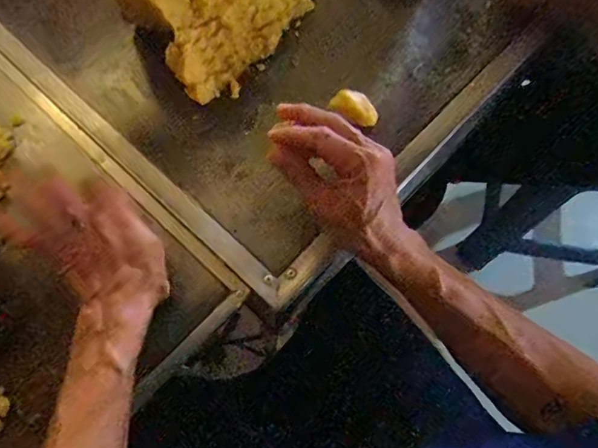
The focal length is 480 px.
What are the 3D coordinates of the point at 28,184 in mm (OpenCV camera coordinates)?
(-270, -39, 468)

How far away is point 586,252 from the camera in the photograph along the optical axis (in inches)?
43.10

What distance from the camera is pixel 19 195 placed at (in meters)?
0.46

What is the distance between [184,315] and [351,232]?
165mm

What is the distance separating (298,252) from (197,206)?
0.360ft

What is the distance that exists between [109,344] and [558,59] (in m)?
0.67

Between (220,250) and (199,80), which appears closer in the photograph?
(220,250)

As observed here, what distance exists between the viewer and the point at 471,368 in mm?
412

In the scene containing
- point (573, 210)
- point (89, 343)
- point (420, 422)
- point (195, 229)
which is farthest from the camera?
point (573, 210)

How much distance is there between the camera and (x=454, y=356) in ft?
1.36

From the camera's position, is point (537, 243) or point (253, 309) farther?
point (537, 243)

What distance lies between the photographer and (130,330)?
37.9 cm

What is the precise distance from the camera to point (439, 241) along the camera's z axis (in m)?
1.24

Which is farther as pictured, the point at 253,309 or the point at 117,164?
the point at 117,164

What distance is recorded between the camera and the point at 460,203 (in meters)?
1.15

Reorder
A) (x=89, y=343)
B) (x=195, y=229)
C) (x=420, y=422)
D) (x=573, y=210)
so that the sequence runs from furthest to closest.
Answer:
(x=573, y=210) > (x=195, y=229) > (x=420, y=422) > (x=89, y=343)

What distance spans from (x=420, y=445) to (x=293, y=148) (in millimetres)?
271

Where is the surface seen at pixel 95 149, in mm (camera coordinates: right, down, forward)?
(-209, -75, 485)

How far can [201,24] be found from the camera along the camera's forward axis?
49.2cm

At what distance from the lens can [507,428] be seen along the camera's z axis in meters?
0.40

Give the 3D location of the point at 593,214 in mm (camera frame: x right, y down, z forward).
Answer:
(637, -20, 1082)

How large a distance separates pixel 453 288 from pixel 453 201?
0.78 m

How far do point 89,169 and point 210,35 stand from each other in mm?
185
